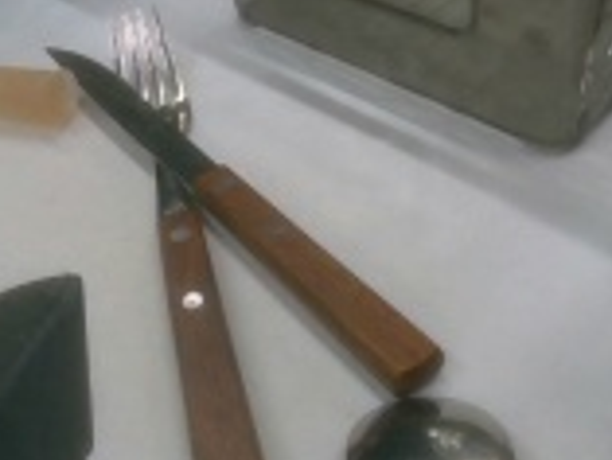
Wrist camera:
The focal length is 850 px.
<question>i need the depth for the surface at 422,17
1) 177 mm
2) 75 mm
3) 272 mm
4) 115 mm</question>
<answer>3) 272 mm</answer>
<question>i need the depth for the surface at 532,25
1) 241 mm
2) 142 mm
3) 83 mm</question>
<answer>1) 241 mm</answer>
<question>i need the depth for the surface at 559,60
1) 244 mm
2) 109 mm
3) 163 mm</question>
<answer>1) 244 mm</answer>
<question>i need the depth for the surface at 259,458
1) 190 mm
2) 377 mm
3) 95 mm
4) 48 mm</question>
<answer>1) 190 mm</answer>
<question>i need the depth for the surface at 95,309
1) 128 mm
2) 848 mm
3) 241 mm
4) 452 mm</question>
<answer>3) 241 mm</answer>
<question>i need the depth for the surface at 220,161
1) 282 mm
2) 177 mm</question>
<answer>1) 282 mm</answer>
